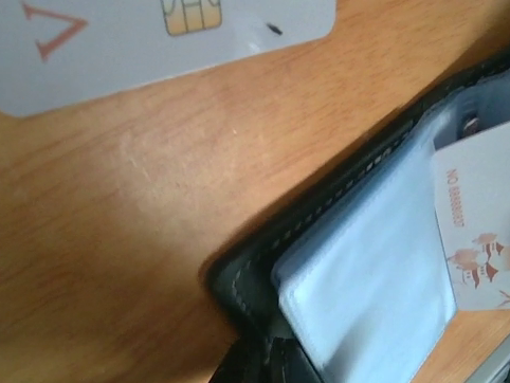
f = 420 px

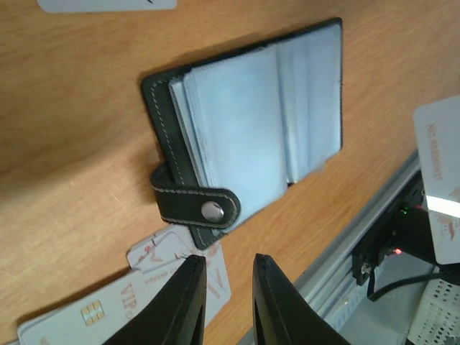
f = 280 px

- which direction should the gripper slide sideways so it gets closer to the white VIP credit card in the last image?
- right
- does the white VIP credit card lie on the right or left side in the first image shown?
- left
